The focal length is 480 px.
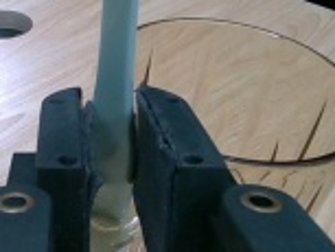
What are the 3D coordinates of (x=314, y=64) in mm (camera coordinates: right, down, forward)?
(47, -20, 168)

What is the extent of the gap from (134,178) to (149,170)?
0.046ft

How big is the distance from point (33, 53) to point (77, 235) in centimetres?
27.4

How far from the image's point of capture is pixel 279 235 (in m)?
0.069

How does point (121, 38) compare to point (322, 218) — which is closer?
point (121, 38)

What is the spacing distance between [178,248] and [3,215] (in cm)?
3.2

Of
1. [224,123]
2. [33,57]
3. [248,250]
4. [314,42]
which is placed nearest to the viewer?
[248,250]

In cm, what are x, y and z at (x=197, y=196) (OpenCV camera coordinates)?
(0.5, 1.1, 8.1)

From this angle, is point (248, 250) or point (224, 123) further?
point (224, 123)

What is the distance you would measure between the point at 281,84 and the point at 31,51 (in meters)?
0.210

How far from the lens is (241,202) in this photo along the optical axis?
0.076 metres

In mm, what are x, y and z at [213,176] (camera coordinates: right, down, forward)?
(7, 8, 80)

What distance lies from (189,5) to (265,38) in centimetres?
26.9

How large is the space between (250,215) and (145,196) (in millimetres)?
27

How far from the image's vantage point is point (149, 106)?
98 mm

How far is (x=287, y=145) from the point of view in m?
0.184

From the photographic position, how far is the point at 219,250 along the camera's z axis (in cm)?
8.0

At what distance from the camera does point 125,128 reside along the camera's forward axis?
0.099 meters

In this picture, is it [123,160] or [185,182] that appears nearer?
[185,182]

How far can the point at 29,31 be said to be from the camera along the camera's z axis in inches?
13.98

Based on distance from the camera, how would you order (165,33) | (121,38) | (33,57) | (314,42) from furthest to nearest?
(314,42) > (33,57) > (165,33) > (121,38)

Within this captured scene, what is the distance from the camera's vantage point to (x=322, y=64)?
16.6 centimetres

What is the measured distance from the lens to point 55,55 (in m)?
0.334
